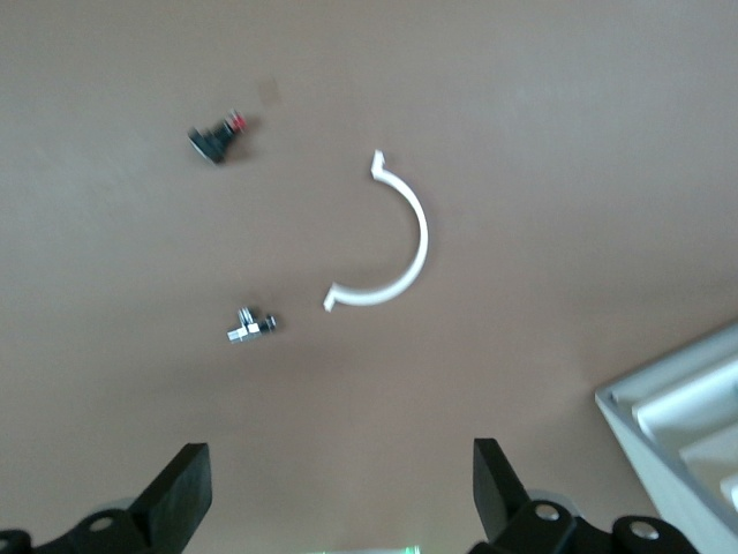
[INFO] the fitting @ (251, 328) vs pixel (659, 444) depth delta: 4.5 inches
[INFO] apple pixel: apple not visible
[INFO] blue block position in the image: not found
